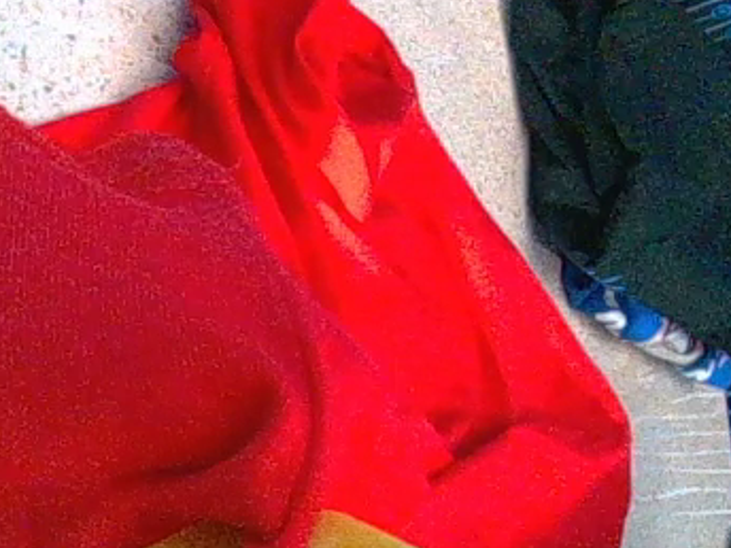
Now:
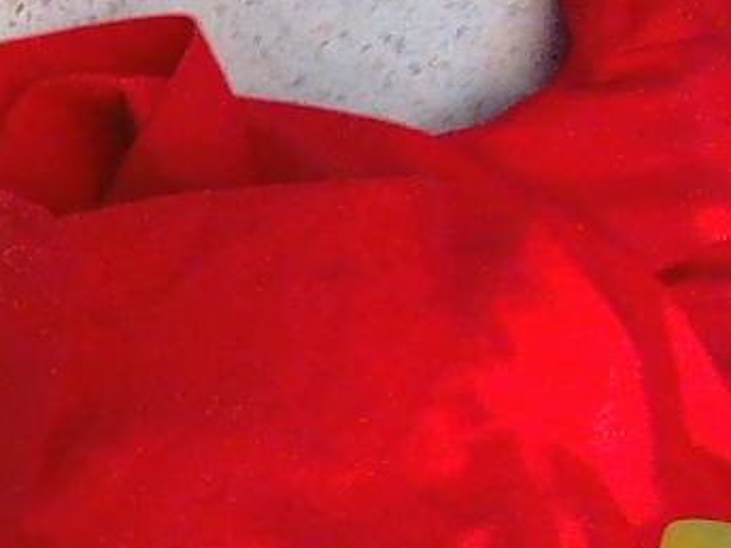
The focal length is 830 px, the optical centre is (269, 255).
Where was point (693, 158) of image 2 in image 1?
[260, 56]
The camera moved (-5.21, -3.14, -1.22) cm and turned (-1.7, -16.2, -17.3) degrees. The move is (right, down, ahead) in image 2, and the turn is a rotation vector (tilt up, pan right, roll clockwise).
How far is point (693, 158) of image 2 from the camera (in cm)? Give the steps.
Same point in image 1: (260, 56)
Lens distortion: small
With the camera's turn undone = (260, 56) rotated by (1.7, 16.2, 17.3) degrees = (566, 63)
Disparity in x = 566 - 693 = -127 px
Pixels from centre = 566 - 269 = 297 px
Depth = (focal length × move right - pixels from centre × move ahead) / disparity = (830 × (-5.21) - 297 × (-1.22)) / (-127) = (-4324.3 - (-362.34)) / (-127) = -3961.96 / (-127) = 31.2 cm
